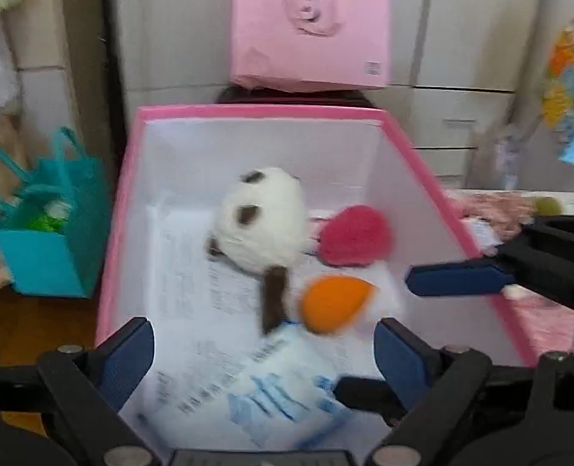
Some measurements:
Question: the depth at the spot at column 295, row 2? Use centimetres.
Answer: 82.2 centimetres

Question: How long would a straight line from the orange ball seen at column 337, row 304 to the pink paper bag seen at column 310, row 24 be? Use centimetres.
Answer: 69.8 centimetres

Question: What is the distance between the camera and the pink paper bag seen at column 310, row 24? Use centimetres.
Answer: 83.7 centimetres

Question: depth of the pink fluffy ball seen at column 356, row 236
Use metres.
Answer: 0.368 metres

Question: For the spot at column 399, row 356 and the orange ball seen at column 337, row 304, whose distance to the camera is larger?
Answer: the orange ball seen at column 337, row 304

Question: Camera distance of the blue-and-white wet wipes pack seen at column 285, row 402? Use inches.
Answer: 10.2 inches

